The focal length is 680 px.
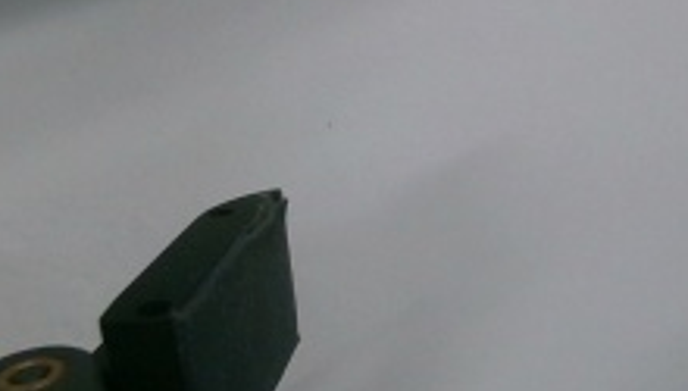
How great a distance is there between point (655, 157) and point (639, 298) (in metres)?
0.046

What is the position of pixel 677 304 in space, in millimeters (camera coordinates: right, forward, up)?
(89, 169, -29)

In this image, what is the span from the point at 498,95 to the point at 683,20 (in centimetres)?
7.9

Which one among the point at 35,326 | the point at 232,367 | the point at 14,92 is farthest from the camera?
the point at 14,92

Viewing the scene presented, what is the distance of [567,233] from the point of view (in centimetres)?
17.5

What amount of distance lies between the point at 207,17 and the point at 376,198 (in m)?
0.066

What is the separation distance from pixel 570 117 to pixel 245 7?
3.73 inches

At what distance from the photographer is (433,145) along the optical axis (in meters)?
0.182

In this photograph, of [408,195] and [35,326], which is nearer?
[35,326]

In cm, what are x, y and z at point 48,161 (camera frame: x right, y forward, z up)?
(-6.5, 16.6, 0.7)

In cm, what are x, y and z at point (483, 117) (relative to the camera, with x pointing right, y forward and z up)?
(3.9, 18.8, 2.2)

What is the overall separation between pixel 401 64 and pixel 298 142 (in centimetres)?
3.9

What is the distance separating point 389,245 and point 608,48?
0.100 meters

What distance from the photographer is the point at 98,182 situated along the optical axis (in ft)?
0.542

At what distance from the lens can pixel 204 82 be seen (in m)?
0.181

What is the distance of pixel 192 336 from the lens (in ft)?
0.243

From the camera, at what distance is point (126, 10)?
0.187m

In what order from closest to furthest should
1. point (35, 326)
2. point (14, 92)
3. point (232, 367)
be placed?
1. point (232, 367)
2. point (35, 326)
3. point (14, 92)

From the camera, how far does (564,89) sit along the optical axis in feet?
0.645

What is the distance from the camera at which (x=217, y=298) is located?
80 millimetres

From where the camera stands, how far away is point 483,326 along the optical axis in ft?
0.526

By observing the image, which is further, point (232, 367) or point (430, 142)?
point (430, 142)
